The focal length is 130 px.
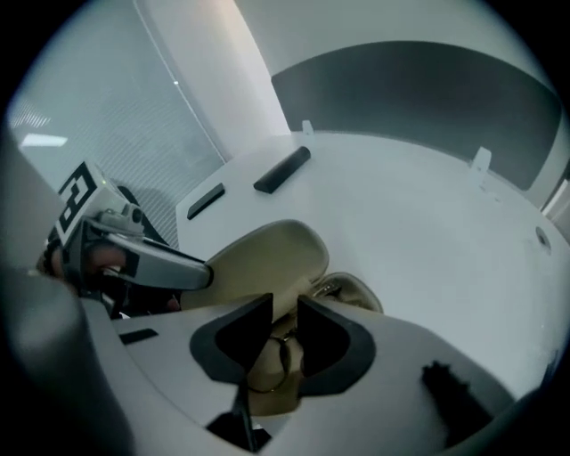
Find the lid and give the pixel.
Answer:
(263, 257)

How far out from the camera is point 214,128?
1.725 feet

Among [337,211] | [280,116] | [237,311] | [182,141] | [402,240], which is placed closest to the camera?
[237,311]

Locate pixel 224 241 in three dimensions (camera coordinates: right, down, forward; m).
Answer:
(-0.122, 0.029, 0.250)

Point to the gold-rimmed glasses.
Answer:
(278, 358)

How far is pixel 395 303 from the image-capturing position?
0.108 meters

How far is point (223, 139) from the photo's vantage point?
57.9 cm

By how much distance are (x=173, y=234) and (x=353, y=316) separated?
854 mm

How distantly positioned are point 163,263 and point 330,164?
333mm

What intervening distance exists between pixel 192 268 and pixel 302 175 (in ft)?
0.899

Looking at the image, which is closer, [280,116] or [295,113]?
[295,113]

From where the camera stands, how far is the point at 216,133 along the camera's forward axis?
54.5 cm

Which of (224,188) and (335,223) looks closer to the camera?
(335,223)

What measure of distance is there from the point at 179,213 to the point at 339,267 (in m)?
0.577

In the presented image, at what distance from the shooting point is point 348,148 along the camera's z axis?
1.012 ft

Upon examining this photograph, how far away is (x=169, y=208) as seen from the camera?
55.2 cm

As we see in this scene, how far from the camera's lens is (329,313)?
68 millimetres

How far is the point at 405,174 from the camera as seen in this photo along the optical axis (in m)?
0.197

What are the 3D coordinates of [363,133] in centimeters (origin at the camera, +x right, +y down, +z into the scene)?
(23.0, -28.2, 32.1)
